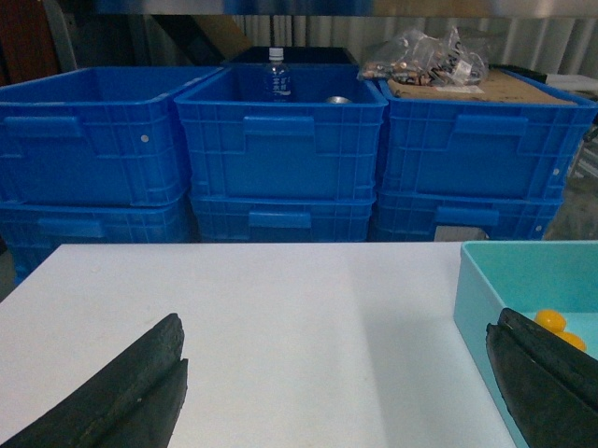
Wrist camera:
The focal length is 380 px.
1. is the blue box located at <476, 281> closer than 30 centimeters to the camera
nope
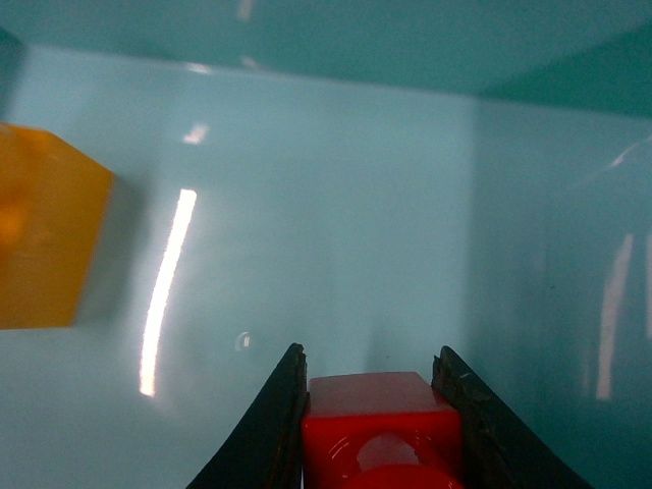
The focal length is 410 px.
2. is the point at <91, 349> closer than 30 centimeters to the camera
yep
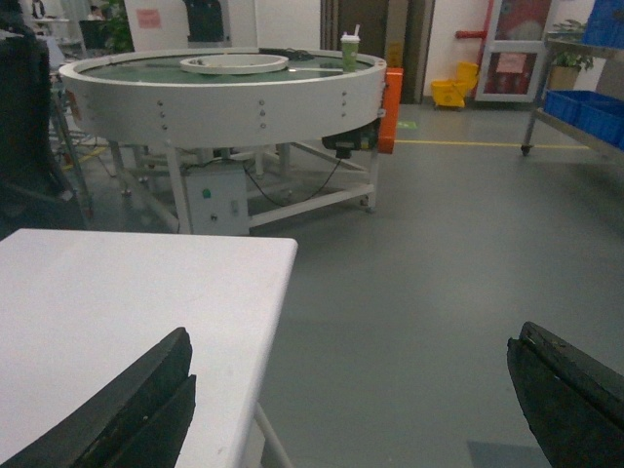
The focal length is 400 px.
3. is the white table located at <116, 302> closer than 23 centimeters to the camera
nope
